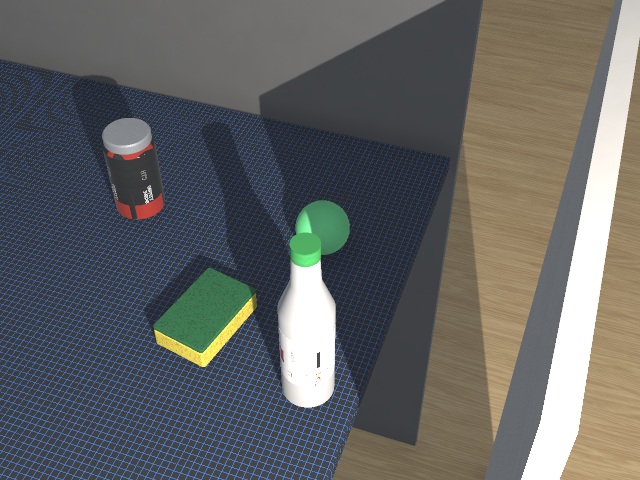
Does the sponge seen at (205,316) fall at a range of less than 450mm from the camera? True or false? false
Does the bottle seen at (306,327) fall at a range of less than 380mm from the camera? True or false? false
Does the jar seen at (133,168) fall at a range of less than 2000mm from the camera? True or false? true
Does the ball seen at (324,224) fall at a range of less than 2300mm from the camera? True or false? true
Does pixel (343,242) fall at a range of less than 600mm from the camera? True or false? false
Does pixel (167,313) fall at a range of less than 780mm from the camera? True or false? false
